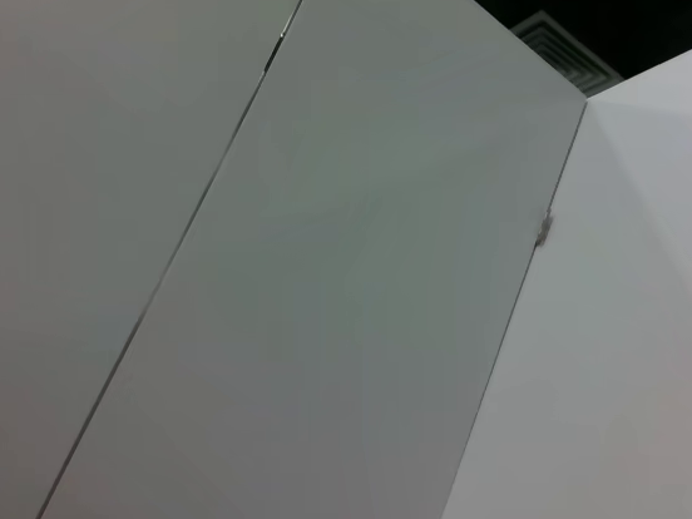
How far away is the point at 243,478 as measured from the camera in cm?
73.7

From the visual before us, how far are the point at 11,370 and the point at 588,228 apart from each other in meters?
0.639

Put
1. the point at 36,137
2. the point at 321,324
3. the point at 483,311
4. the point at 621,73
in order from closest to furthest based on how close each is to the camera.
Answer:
the point at 36,137, the point at 321,324, the point at 483,311, the point at 621,73

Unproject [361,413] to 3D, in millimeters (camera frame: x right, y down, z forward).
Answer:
(17, 165, 814)

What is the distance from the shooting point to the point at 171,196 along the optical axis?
0.733 metres

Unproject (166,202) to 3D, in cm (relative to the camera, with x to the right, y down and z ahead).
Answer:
(-17.2, -5.5, 73.0)

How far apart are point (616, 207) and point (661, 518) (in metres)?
0.383

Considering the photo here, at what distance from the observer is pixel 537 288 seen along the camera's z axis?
3.045 feet

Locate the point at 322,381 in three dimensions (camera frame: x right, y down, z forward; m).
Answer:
(-0.024, 0.128, 0.794)

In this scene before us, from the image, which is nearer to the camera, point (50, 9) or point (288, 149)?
point (50, 9)

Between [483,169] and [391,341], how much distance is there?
0.832 feet

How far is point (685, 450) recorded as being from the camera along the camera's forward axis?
0.632m

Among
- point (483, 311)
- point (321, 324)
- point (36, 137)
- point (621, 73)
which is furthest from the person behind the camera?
point (621, 73)

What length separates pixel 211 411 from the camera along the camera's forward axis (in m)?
0.730

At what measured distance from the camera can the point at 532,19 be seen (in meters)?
3.345

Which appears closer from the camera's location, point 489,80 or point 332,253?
point 332,253

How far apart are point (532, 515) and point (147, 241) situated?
0.454 meters

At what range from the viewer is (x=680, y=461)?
0.631m

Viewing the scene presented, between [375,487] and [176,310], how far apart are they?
288mm

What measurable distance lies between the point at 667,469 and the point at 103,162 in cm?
56.2

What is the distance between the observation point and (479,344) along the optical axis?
907mm

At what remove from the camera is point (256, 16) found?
80.0 cm

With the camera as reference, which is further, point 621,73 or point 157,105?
point 621,73
